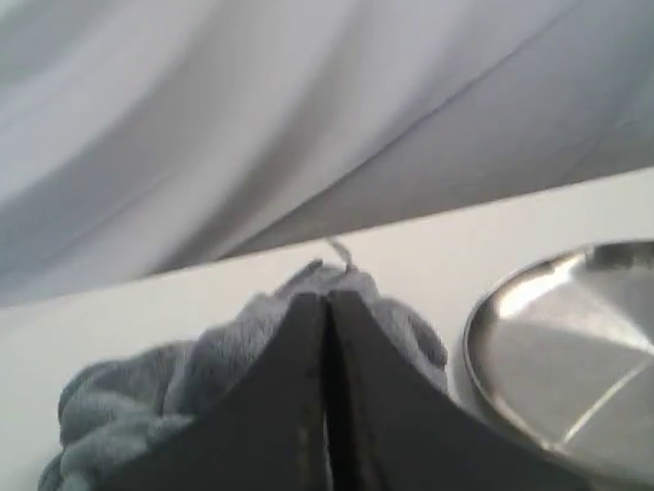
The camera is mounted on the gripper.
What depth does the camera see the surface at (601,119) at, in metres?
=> Somewhere near 1.155m.
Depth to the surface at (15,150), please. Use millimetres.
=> 1106mm, roughly.
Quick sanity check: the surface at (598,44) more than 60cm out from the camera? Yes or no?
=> yes
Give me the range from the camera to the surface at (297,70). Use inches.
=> Roughly 42.1in.
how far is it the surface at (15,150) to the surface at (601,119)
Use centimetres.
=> 111.6cm
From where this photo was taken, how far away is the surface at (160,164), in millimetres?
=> The camera is 1143mm from the surface at (160,164).
